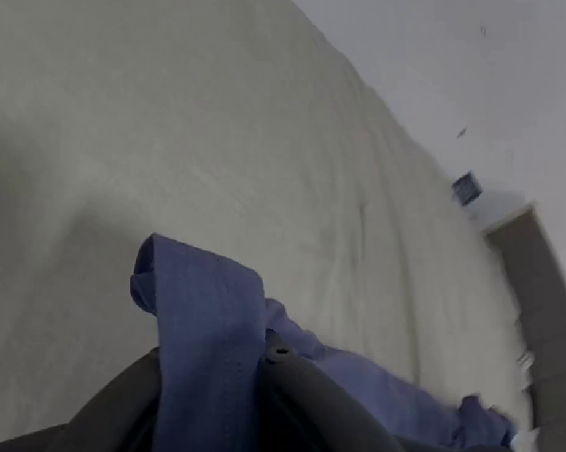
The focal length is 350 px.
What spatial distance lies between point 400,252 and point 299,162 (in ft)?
0.785

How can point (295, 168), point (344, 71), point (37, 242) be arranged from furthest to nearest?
point (344, 71), point (295, 168), point (37, 242)

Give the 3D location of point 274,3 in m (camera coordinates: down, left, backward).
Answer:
(-0.487, 0.006, -0.662)

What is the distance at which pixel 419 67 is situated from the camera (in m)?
1.115

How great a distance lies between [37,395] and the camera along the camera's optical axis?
12.2 cm

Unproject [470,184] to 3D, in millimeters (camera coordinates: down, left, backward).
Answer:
(-169, -889, -1502)

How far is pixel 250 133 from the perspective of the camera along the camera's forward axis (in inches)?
13.24

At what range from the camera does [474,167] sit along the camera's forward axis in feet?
4.702

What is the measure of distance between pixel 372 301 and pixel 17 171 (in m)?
0.365

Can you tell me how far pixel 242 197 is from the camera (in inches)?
11.36

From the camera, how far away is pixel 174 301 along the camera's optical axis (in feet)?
0.303

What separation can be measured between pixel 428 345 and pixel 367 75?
982 millimetres

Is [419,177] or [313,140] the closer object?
[313,140]

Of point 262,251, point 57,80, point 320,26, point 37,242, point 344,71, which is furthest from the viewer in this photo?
point 320,26

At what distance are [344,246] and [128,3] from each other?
1.133ft

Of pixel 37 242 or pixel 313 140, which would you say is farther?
pixel 313 140

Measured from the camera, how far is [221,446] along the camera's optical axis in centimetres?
8.0

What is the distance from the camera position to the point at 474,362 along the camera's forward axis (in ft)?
2.100

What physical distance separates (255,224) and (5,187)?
19.0 centimetres

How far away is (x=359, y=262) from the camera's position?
1.325 feet

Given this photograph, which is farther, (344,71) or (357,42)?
(357,42)

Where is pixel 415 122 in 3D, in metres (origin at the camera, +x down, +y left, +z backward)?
(-0.391, -0.534, -1.288)

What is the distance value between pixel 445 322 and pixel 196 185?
20.61 inches
